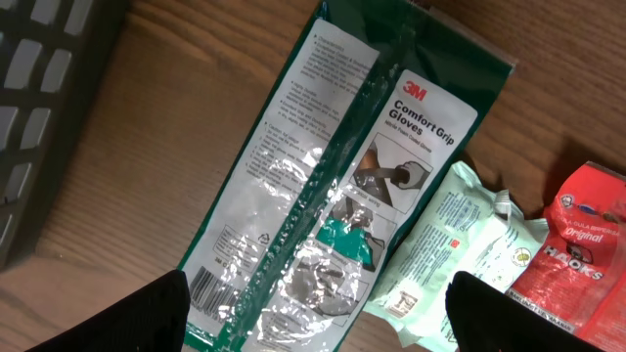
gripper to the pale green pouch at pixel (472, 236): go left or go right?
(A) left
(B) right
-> (B)
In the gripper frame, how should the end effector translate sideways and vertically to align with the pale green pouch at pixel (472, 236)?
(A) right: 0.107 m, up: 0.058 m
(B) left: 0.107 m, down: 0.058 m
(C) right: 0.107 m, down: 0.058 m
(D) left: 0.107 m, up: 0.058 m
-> (C)
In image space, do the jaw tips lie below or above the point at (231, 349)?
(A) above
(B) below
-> (A)
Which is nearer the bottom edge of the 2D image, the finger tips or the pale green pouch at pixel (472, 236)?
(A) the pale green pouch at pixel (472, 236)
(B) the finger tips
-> (B)
